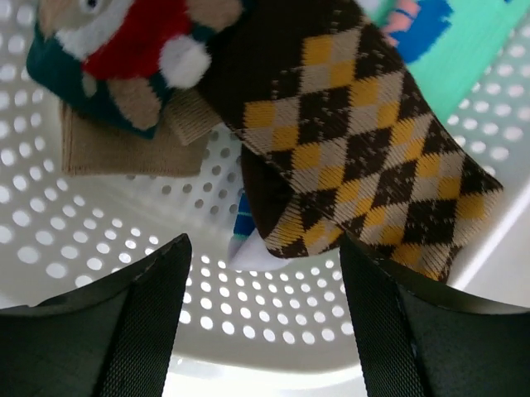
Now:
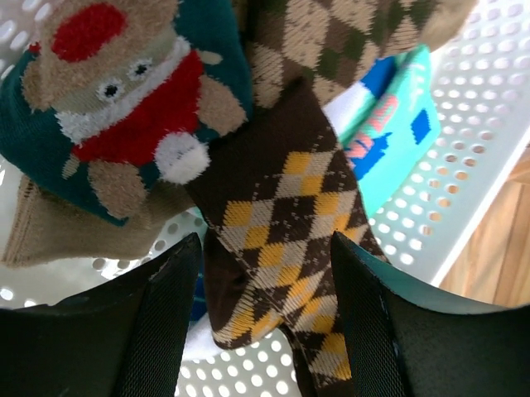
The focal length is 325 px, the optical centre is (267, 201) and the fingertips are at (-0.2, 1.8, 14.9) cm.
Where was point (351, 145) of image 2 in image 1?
[390, 17]
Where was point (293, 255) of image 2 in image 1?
[332, 154]
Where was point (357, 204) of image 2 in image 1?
[408, 89]
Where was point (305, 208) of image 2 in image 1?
[337, 101]
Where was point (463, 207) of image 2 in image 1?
out of view
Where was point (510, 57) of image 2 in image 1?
out of view
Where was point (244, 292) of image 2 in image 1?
[291, 201]
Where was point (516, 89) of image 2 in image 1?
out of view
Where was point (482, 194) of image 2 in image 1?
out of view
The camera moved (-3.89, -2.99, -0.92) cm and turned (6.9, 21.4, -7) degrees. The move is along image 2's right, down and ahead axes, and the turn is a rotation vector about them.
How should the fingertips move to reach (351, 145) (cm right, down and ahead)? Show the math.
In image 1: (390, 17)
Lens distortion: small
Without the rotation = (390, 17) rotated by (-6.9, -21.4, 7) degrees = (277, 84)
Disparity in x = 277 - 351 = -74 px
Pixels from centre = 277 - 267 = 10 px
Depth = (focal length * move right - pixels from centre * move ahead) / disparity = (325 * (-3.89) - 10 * (-0.92)) / (-74) = (-1264.25 - (-9.2)) / (-74) = -1255.05 / (-74) = 17.0 cm
Right of the camera = (x - centre x) * depth / focal length = (351 - 267) * 17.0 / 325 = 4.4 cm
Down from the camera = (y - centre y) * depth / focal length = (145 - 201) * 17.0 / 325 = -2.9 cm
From the fingertips = (right, down, depth) - fingertips = (4.4, -2.9, 17.0) - (-0.2, 1.8, 14.9) = (4.6, -4.7, 2.1) cm
Would closing now pinch that exact spot? no
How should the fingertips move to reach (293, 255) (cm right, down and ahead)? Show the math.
In image 1: (332, 154)
Lens distortion: small
Without the rotation = (332, 154) rotated by (-6.9, -21.4, 7) degrees = (212, 195)
Disparity in x = 212 - 293 = -81 px
Pixels from centre = 212 - 267 = -55 px
Depth = (focal length * move right - pixels from centre * move ahead) / disparity = (325 * (-3.89) - (-55) * (-0.92)) / (-81) = (-1264.25 - 50.6) / (-81) = -1314.85 / (-81) = 16.2 cm
Right of the camera = (x - centre x) * depth / focal length = (293 - 267) * 16.2 / 325 = 1.3 cm
Down from the camera = (y - centre y) * depth / focal length = (255 - 201) * 16.2 / 325 = 2.7 cm
From the fingertips = (right, down, depth) - fingertips = (1.3, 2.7, 16.2) - (-0.2, 1.8, 14.9) = (1.5, 0.9, 1.3) cm
Would closing now pinch that exact spot? maybe
